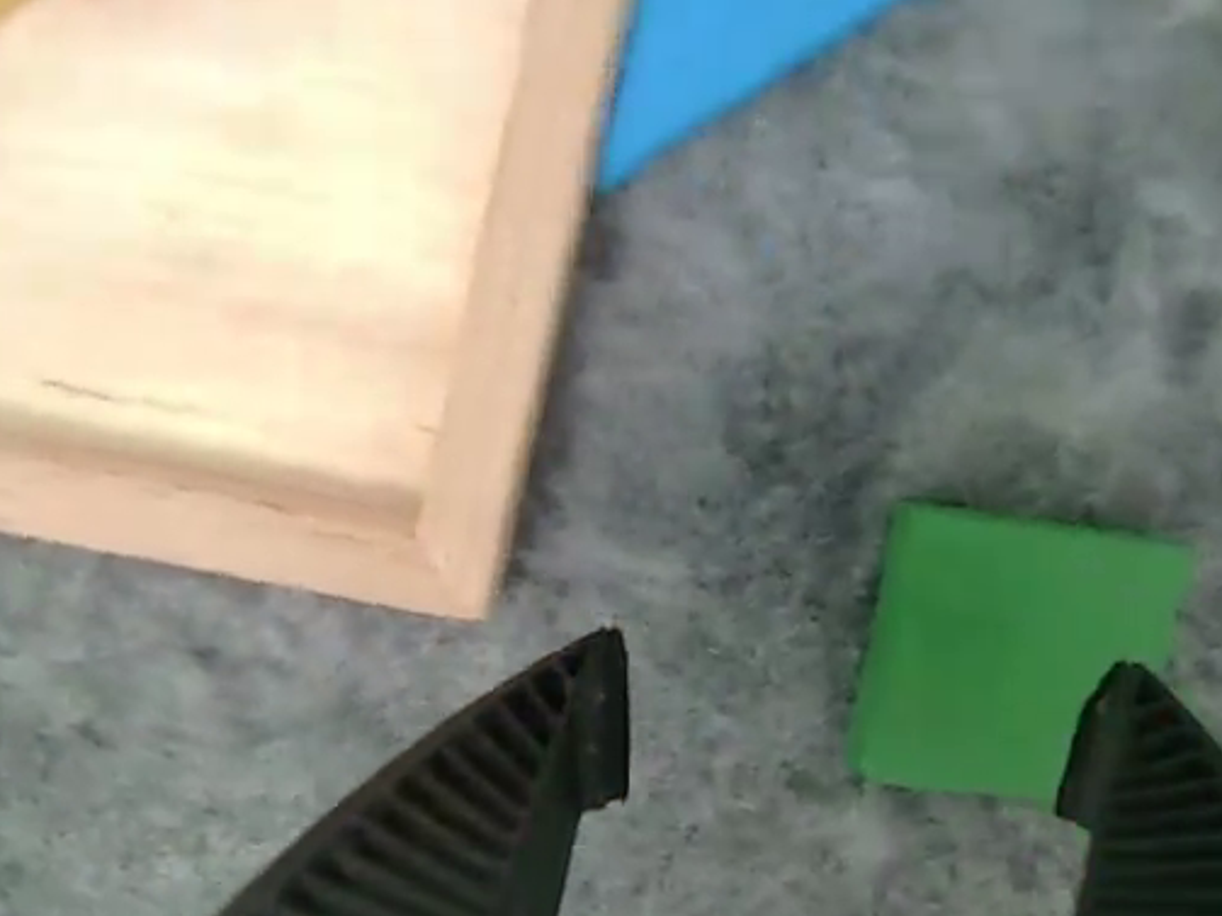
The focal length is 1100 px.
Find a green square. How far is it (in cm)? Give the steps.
Pixel: (1004, 623)
Endpoints: (996, 795), (1043, 522)
Size in the image = sqrt((1043 - 996)^2 + (795 - 522)^2) = 277 px
True size ≈ 3.5 cm
Depth = focal length * true size / size in the image = 1100 * 3.5 / 277 = 13.9 cm
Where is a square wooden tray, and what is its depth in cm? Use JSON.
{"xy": [246, 202], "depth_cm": 12.9}
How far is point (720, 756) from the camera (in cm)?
14.6
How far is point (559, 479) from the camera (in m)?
0.140
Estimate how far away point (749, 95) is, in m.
0.129
